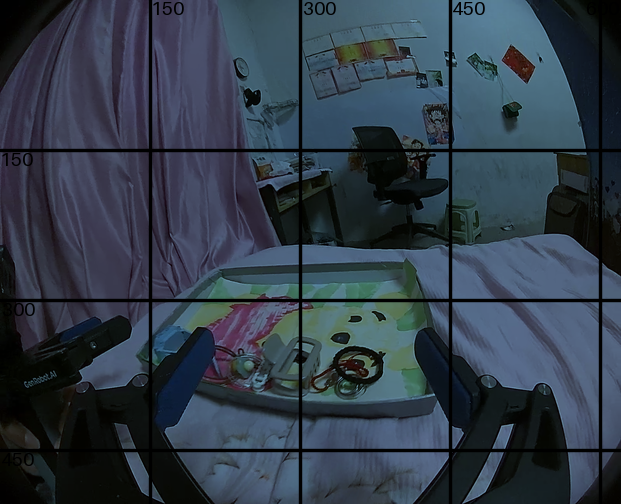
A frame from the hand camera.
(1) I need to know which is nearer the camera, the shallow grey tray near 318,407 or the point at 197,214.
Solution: shallow grey tray near 318,407
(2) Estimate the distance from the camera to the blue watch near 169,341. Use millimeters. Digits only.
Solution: 252
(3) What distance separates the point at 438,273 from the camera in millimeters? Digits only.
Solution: 369
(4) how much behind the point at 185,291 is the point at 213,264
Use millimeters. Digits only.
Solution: 330
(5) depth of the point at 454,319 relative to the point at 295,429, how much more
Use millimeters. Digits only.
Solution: 81
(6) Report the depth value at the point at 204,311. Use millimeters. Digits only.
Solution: 365
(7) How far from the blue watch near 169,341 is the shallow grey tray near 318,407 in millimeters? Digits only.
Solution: 205
